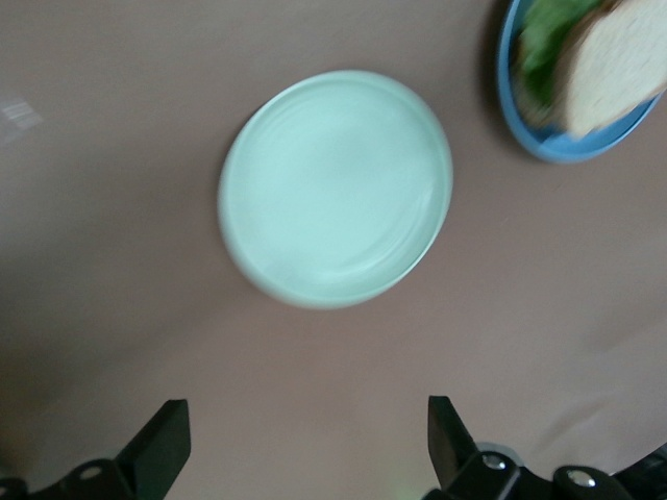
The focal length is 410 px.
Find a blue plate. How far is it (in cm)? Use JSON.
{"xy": [552, 147], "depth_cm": 39.6}
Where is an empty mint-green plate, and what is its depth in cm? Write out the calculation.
Position in the image: (337, 188)
Endpoints: (257, 286), (412, 93)
Size in pixels = √((412 − 257)² + (286 − 93)²) = 248 px
Real size ≈ 21.3 cm
Distance from the camera = focal length × real size / size in pixels = 410 × 21.3 / 248 = 35.2 cm
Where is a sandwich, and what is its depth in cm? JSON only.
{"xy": [612, 66], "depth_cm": 32.7}
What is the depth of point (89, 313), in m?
0.341
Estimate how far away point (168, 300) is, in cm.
35.7
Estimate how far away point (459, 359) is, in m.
0.495
